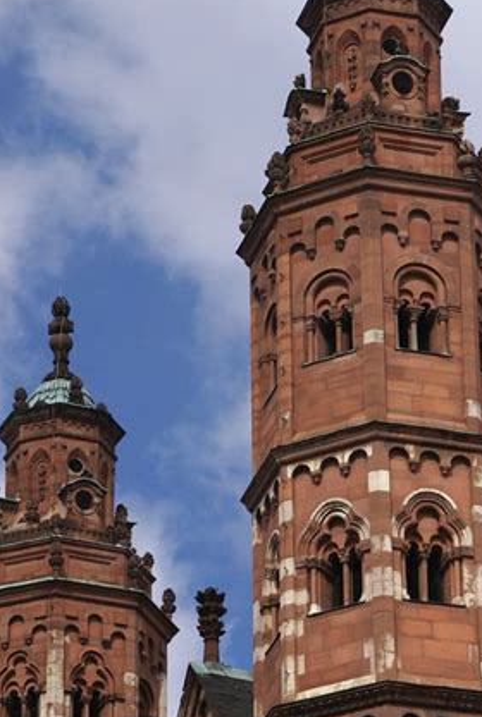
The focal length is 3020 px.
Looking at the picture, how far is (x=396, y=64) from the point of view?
4967cm

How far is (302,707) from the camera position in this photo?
43.1 meters

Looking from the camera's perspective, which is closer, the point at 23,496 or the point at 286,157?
the point at 286,157

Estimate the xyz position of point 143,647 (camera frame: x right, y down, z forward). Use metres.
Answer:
(-1.88, 5.59, 58.27)

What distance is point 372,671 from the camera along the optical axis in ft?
141

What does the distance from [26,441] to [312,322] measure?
46.5 ft

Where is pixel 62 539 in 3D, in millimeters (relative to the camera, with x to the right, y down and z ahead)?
(-3420, 3470, 57930)

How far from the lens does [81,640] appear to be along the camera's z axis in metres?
57.2

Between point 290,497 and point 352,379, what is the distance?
2052 mm

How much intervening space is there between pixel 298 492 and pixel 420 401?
7.55 ft

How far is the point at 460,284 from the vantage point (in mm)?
46876

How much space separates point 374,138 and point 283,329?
11.6 feet

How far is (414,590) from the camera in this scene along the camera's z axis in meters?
44.2

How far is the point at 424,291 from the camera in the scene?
46.7 m

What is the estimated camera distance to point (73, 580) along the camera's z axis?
57508mm

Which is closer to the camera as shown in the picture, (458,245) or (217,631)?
(458,245)

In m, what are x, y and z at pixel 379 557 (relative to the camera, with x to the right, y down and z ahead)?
(2.02, 2.91, 43.87)

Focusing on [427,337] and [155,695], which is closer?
[427,337]

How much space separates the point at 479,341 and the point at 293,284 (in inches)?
120

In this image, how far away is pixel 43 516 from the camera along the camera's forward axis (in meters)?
58.7

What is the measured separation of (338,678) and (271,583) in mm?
3158
